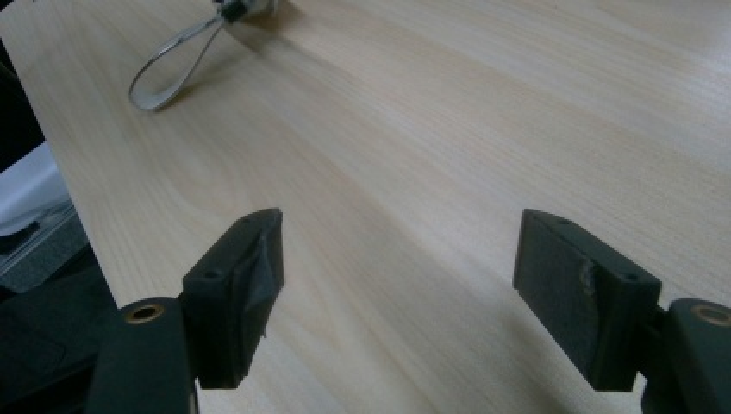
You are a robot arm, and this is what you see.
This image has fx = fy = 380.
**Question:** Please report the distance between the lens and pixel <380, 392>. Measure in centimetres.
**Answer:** 11.9 cm

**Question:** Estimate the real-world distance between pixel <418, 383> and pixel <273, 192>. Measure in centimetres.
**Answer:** 9.9 cm

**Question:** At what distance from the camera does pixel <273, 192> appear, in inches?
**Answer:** 6.6 in

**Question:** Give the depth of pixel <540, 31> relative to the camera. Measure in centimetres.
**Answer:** 17.2 cm

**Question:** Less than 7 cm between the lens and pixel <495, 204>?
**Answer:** no

